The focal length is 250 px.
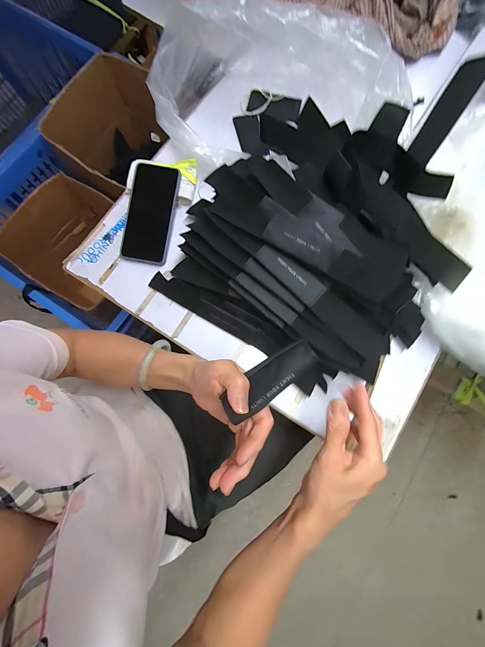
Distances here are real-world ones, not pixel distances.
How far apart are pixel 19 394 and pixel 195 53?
0.574 m

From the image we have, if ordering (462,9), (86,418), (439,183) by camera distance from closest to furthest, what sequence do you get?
(86,418) → (439,183) → (462,9)

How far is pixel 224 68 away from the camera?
0.488 meters

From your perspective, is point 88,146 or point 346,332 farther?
point 88,146

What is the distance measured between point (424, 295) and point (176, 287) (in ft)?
1.220

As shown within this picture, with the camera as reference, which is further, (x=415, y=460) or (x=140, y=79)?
(x=415, y=460)

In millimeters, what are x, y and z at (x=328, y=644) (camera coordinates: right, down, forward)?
(356, 1324, 1029)

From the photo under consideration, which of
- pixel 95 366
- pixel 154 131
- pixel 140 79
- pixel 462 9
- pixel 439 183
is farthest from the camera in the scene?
pixel 154 131

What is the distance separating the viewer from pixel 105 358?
0.323 metres

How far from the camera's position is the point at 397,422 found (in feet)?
1.280

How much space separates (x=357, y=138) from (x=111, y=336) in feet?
1.552

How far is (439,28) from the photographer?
1.634ft

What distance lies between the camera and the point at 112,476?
247 mm

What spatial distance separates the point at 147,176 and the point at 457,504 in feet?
5.212

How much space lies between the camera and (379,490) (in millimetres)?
1112

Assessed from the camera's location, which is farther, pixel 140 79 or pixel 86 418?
pixel 140 79

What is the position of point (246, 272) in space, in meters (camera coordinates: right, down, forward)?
(0.005, -0.073, 0.361)

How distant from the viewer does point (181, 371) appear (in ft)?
1.000

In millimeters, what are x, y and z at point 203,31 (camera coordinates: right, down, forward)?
(-62, -460, 393)

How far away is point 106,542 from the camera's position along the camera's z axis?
0.204 metres

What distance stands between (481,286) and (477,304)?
0.085 ft

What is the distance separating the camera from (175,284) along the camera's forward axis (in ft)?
1.307

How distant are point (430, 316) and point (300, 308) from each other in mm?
212
